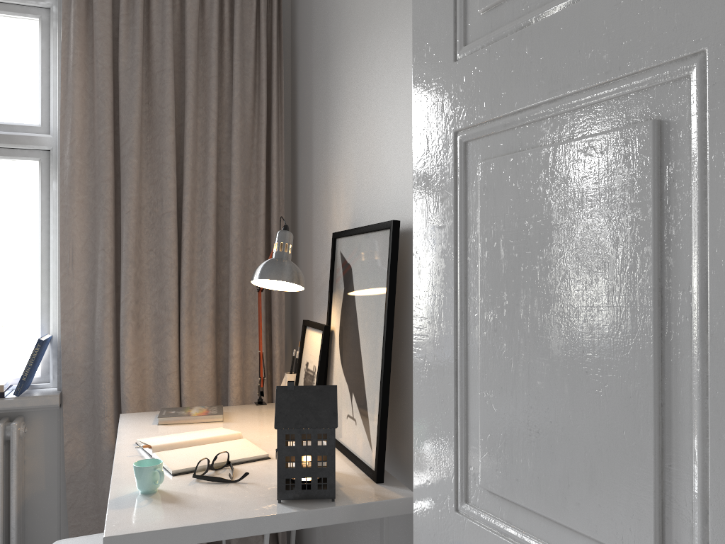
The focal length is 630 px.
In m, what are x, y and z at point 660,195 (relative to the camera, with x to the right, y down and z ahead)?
(0.33, -0.08, 0.69)

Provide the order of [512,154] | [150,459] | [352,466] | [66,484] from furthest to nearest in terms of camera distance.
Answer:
[66,484] → [352,466] → [150,459] → [512,154]

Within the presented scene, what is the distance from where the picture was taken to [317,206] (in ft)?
7.53

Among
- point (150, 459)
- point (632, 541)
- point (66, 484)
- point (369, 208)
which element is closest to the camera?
point (632, 541)

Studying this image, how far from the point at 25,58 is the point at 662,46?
2498 mm

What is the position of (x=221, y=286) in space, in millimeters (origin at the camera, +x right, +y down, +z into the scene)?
(-566, 67, 2529)

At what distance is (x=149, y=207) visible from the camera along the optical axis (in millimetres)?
2407

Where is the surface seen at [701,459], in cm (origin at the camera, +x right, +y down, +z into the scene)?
(35, 19, 64)

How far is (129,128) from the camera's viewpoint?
2334mm

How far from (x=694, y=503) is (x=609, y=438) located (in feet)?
0.37

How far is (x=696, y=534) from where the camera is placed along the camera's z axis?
0.65 meters

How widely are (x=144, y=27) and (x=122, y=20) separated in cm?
10

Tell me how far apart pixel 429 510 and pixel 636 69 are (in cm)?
75

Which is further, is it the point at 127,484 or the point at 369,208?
the point at 369,208

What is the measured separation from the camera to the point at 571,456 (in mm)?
789

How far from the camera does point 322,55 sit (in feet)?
7.34

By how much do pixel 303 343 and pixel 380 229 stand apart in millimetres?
689

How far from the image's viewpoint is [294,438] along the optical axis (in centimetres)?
145

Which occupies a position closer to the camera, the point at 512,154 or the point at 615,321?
the point at 615,321

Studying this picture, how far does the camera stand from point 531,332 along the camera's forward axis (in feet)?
2.79

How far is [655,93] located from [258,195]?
1985mm

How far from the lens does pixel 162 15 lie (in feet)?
7.93

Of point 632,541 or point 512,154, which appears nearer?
point 632,541
